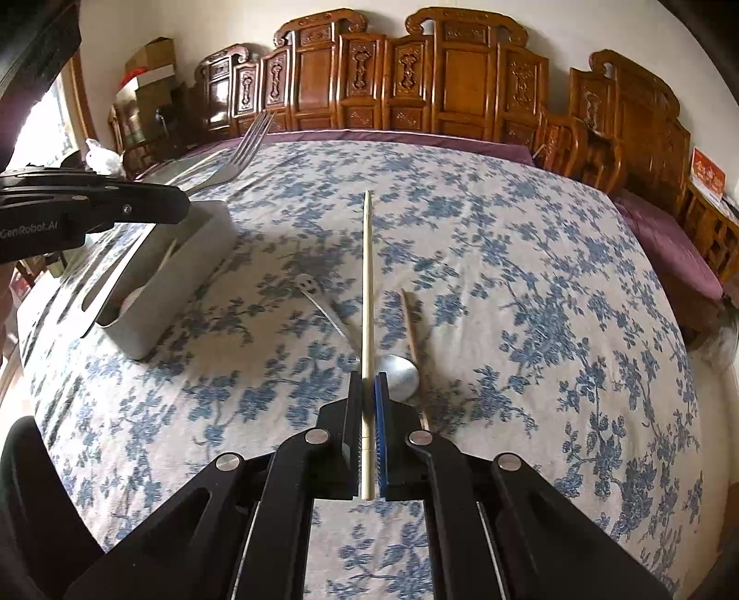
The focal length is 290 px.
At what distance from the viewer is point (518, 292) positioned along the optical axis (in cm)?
24.4

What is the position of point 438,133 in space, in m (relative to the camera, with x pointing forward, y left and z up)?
(1.008, -0.300, 0.756)

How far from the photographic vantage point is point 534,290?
24.4 cm

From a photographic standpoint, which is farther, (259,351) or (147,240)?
(147,240)

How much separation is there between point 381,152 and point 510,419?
528 millimetres

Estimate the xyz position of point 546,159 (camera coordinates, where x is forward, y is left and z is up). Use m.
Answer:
(0.719, -0.602, 0.514)

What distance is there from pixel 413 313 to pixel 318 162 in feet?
1.345

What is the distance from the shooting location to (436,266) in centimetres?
27.2

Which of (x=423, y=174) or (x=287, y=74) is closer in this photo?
(x=423, y=174)

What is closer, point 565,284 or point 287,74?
point 565,284

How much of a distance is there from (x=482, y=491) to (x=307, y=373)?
6.33 inches

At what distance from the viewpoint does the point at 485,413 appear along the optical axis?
174mm

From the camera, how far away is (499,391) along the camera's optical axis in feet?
0.600

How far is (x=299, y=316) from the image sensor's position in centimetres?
24.0

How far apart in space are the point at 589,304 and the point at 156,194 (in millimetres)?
358

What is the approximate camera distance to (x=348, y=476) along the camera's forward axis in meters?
0.064

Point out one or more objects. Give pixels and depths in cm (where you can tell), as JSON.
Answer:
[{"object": "fork", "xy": [240, 151]}, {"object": "grey utensil box", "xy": [174, 273], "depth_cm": 23.3}, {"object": "steel spoon", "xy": [401, 376], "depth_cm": 18.3}, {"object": "blue floral cloth", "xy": [531, 300], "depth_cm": 23.7}, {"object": "brown chopstick", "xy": [409, 327], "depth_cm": 22.3}, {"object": "pale chopstick", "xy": [367, 276], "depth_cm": 17.3}]

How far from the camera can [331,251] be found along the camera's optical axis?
0.296 meters
